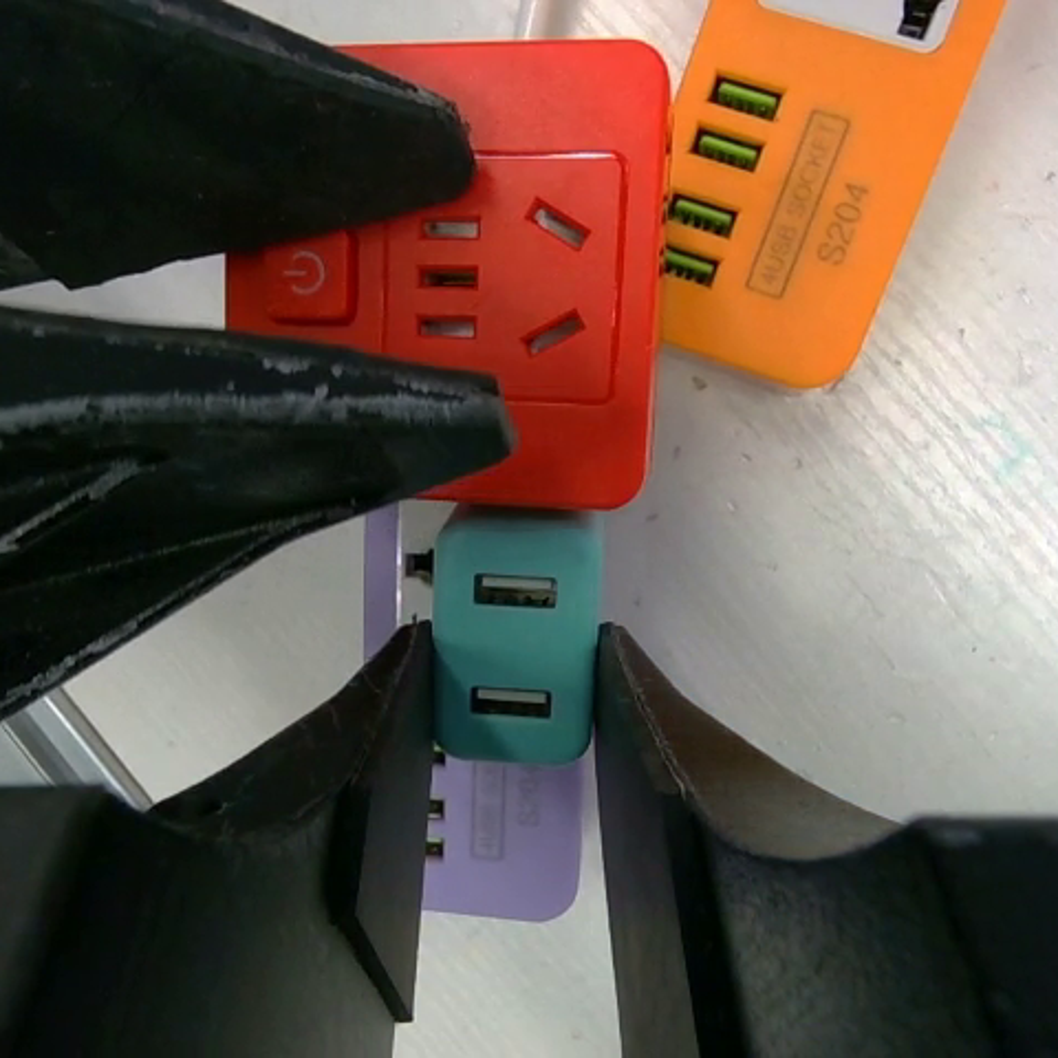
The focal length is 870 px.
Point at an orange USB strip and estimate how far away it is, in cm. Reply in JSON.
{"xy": [816, 126], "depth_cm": 15.5}
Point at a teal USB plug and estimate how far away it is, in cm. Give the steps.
Pixel: (516, 585)
Endpoints: (434, 631), (595, 641)
Size in pixels = √((595 - 434)² + (641 - 631)²) = 161 px
Actual size ≈ 2.5 cm
Distance from the camera = focal length × actual size / size in pixels = 870 × 2.5 / 161 = 13.5 cm
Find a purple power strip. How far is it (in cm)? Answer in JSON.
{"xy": [508, 827], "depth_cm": 17.8}
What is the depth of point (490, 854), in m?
0.178
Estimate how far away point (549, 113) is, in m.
0.109
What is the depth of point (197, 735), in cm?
23.7
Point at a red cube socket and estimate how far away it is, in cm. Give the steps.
Pixel: (521, 281)
Endpoints: (232, 257), (657, 277)
Size in pixels = √((657 - 232)² + (277 - 257)²) = 425 px
Actual size ≈ 5.7 cm
Distance from the camera = focal length × actual size / size in pixels = 870 × 5.7 / 425 = 11.7 cm
